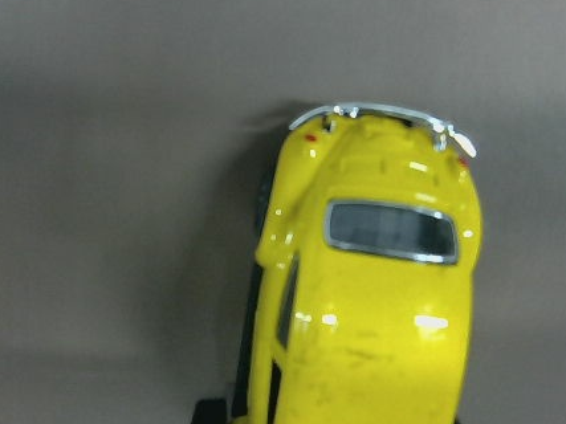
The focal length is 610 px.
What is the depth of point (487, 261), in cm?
15.7
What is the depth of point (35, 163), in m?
0.15
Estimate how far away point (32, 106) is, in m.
0.14
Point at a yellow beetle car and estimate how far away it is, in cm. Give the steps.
Pixel: (369, 247)
Opposite edges: (255, 310), (466, 342)
Size in the image = √((466 - 255)² + (342 - 310)²) = 213 px
Real size ≈ 4.1 cm
Depth = focal length × real size / size in the image = 610 × 4.1 / 213 = 11.7 cm
